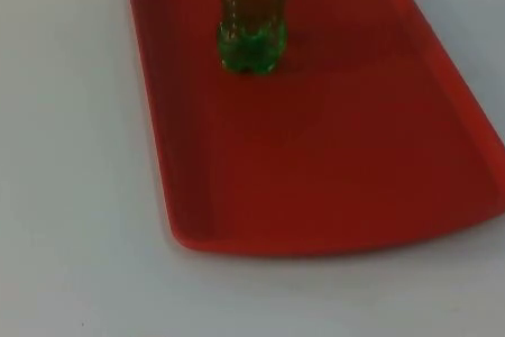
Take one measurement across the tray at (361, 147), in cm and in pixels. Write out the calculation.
Real size ≈ 25.7 cm
Edges: (152, 118), (454, 65)
Size in the image = √((454 − 152)² + (118 − 65)²) = 307 px
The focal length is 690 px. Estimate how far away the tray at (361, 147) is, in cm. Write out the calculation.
Depth = focal length × real size ÷ size in the image = 690 × 25.7 ÷ 307 = 57.8 cm
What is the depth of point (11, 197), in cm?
50.9
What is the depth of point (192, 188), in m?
0.507
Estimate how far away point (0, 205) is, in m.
0.505
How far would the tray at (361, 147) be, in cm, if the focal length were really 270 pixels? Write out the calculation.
Depth = focal length × real size ÷ size in the image = 270 × 25.7 ÷ 307 = 22.6 cm
